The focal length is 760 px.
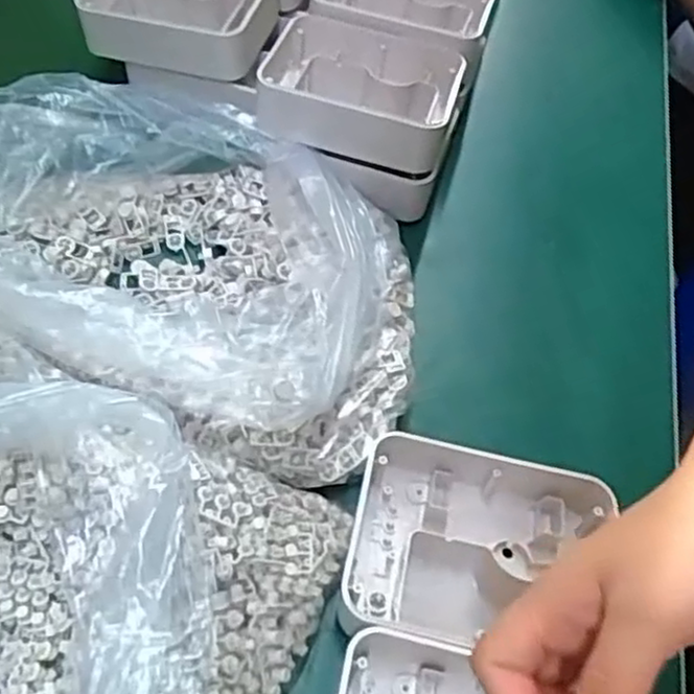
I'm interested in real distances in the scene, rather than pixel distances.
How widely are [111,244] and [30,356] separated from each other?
4.86 inches

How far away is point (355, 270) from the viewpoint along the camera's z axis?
0.428m

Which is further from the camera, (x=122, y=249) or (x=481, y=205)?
(x=481, y=205)

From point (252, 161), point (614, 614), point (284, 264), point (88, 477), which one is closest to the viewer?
point (614, 614)

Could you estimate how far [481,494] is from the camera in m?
0.425

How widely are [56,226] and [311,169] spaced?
0.540 feet

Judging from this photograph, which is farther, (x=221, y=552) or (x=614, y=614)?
(x=221, y=552)

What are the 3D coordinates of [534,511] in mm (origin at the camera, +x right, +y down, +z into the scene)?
(101, 89, 420)

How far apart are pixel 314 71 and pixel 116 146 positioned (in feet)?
0.453

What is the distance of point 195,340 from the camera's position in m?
0.380

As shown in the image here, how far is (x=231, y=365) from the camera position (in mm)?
382

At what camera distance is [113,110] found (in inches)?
18.72

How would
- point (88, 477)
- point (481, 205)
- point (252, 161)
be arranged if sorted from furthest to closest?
point (481, 205) → point (252, 161) → point (88, 477)

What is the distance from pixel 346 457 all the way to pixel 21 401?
0.173 m

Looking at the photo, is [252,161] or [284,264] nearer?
[284,264]

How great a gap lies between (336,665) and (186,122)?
0.347 metres

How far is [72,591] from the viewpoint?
34.0cm

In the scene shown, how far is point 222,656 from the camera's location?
33.1 cm

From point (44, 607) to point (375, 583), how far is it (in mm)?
158

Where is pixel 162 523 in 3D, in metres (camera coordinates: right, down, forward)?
(-0.073, 0.070, 0.303)

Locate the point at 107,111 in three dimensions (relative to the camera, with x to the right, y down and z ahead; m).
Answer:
(-0.154, -0.151, 0.475)

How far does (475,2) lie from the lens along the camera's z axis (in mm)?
566

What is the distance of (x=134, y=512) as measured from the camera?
334 mm
